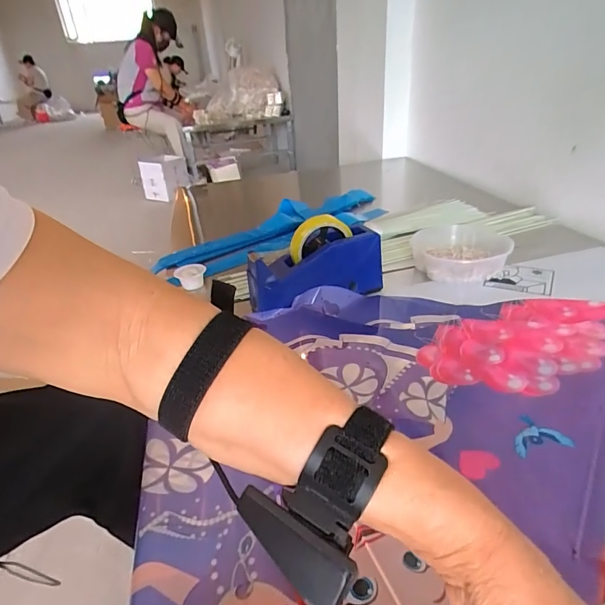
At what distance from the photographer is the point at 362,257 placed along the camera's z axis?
2.033 ft

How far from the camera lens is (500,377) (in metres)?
0.455

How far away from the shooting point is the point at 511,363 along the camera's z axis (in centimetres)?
47.4

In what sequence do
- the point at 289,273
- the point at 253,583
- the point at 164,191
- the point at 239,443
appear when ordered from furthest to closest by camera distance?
1. the point at 164,191
2. the point at 289,273
3. the point at 253,583
4. the point at 239,443

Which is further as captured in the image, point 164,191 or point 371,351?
point 164,191

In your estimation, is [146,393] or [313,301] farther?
[313,301]

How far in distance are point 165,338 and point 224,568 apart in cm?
20.6

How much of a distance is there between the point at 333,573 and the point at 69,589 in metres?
0.795

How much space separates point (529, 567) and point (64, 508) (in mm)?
450

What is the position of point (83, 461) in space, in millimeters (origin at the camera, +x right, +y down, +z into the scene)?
(-235, 170, 440)

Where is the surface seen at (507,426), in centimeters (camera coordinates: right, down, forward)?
(19.5, 11.8, 38.6)

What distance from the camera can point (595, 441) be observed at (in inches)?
14.22

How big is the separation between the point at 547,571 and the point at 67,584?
875 millimetres

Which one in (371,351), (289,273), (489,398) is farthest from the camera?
(289,273)

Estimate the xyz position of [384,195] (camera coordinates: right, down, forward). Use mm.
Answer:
(269, -351, 1351)

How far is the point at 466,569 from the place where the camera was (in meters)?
0.178

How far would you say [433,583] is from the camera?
0.261m

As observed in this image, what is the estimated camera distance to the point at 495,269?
25.53 inches

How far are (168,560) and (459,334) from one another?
0.410 m

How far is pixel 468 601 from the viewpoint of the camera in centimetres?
17.9

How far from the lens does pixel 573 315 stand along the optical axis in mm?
546

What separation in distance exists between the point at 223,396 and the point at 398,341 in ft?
1.194

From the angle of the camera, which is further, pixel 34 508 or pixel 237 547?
pixel 34 508
